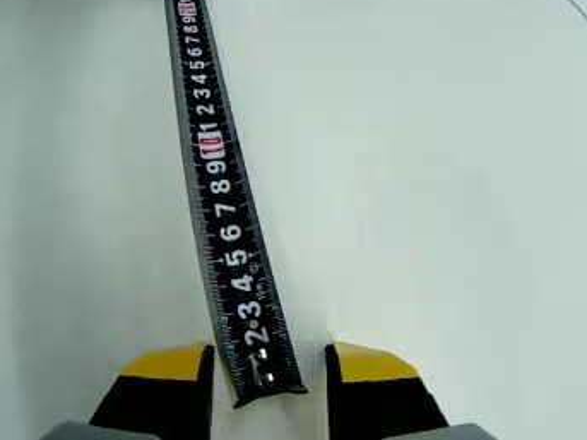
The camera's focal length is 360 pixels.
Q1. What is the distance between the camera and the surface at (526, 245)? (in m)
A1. Approximately 0.152 metres

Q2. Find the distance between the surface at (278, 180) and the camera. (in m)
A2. Approximately 0.156 metres

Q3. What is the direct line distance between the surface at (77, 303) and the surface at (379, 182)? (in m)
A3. Approximately 0.142 metres

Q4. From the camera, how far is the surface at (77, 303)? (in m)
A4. Approximately 0.133 metres

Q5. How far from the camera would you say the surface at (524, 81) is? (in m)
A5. Approximately 0.186 metres

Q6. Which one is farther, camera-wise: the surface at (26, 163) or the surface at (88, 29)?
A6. The surface at (88, 29)

